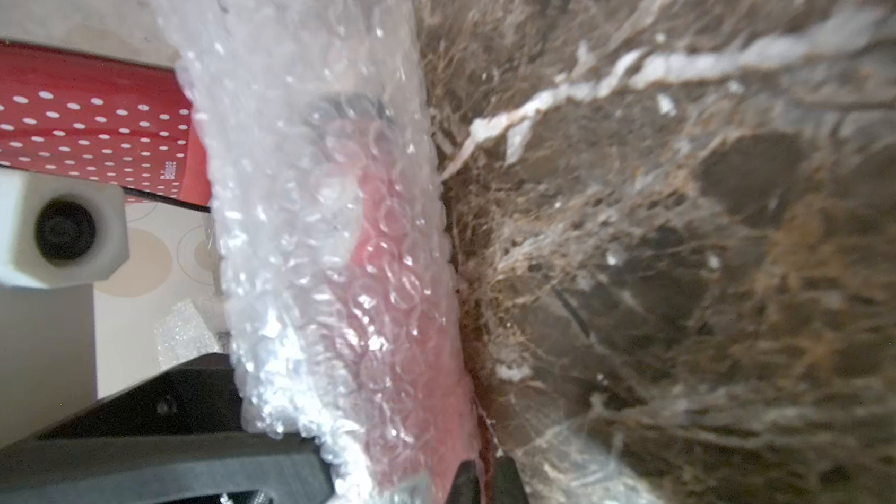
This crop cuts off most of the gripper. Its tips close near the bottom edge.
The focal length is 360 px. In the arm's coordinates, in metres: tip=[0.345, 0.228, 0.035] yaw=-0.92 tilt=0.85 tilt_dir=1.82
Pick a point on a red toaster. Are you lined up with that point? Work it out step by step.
Red toaster: at (76, 122)
Where the gripper would land, going straight down: (544, 438)
Gap right in the image ≈ -0.351 m
Gap up in the image ≈ 0.124 m
Image right, in the arm's axes = (cos(yaw), sin(yaw)) = (cos(-0.92), sin(-0.92)) = (0.606, -0.796)
Image up, in the arm's axes = (-sin(yaw), cos(yaw)) = (0.796, 0.606)
Move = gap right × image right + gap up × image up = -0.351 × (0.606, -0.796) + 0.124 × (0.796, 0.606) = (-0.114, 0.355) m
Target = tip + move = (0.345, 0.228) + (-0.114, 0.355) = (0.231, 0.583) m
Length of the move = √((-0.114)² + 0.355²) = 0.373 m
Lined up (within 0.02 m)? 0.373 ≥ 0.02, so no
